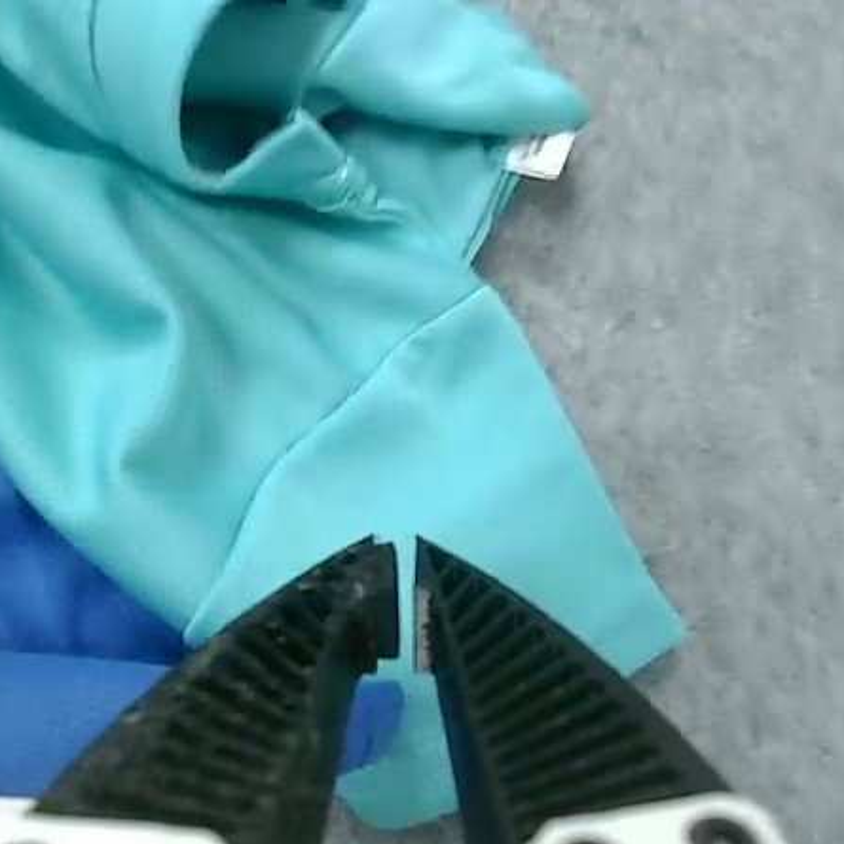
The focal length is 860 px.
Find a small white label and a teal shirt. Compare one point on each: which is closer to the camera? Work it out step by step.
Small white label: pixel (541, 156), depth ~ 21.7 cm
Teal shirt: pixel (171, 236), depth ~ 16.8 cm
Comparison: 16.8 < 21.7
Closer to the camera: teal shirt
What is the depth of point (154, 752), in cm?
8.9
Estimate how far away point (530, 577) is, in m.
0.195
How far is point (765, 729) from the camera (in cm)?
21.4
